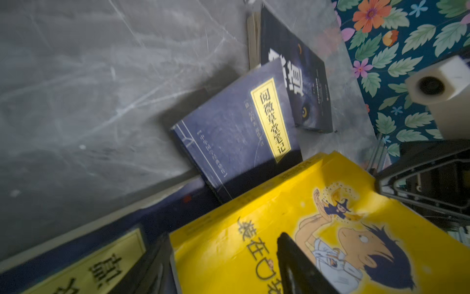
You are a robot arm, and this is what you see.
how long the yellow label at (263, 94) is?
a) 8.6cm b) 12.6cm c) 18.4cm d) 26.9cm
a
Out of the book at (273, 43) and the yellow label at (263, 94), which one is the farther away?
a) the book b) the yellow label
a
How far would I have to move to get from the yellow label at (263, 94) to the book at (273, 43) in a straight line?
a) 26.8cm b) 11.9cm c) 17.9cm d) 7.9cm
b
